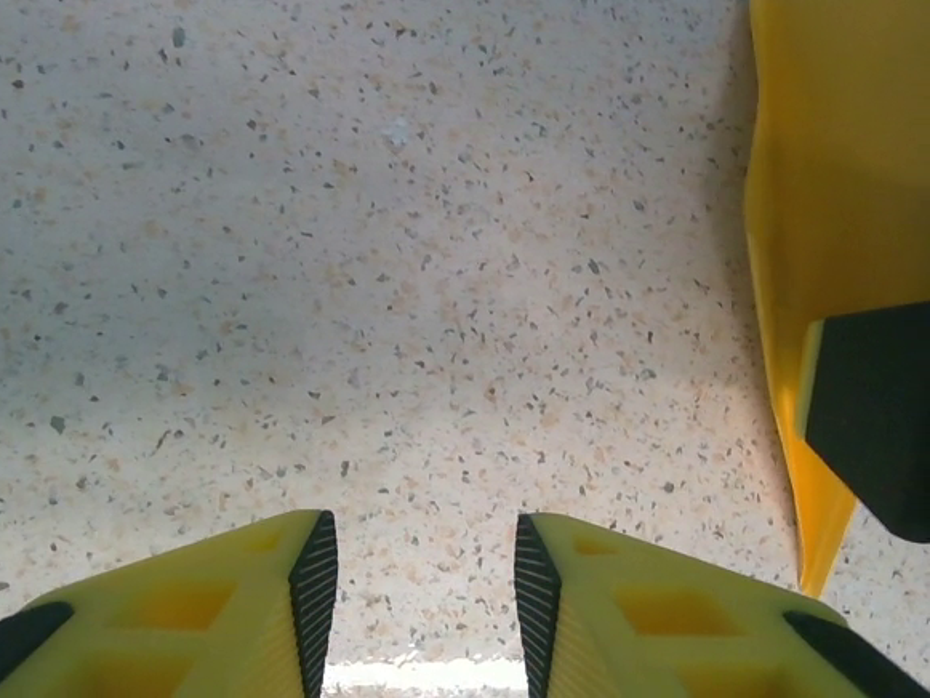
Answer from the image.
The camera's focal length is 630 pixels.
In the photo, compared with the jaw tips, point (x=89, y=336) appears higher.
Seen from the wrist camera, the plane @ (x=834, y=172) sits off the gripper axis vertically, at 2.0 cm up.
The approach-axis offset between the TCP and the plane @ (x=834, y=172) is 14.4 cm.
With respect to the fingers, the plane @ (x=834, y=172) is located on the right.
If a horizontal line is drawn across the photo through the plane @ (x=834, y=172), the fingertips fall below it.
